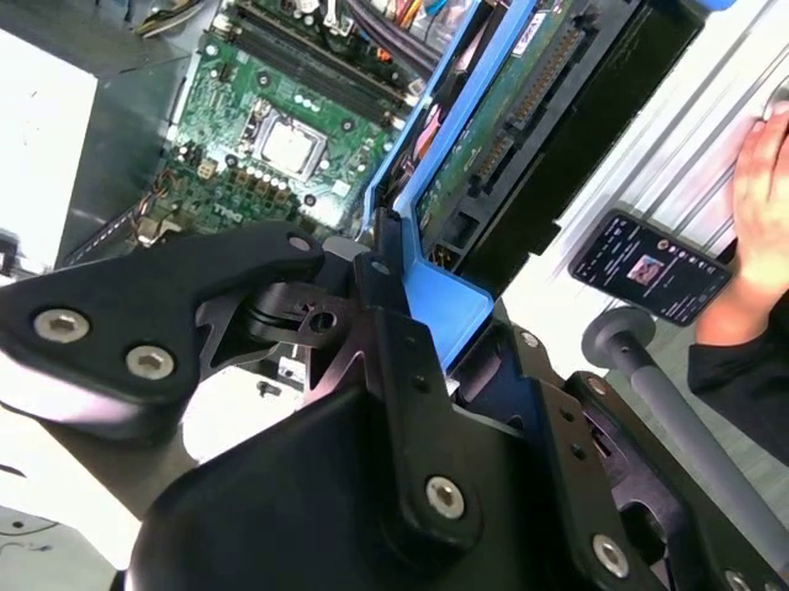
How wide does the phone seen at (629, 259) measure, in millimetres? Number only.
79
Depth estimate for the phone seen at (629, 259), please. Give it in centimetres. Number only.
48.2
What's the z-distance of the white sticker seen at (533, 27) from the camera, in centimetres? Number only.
12.9
